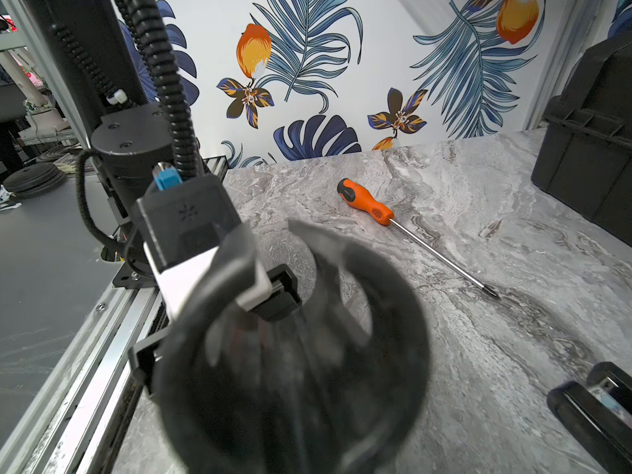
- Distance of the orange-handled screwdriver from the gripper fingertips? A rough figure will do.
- Roughly 37 cm.
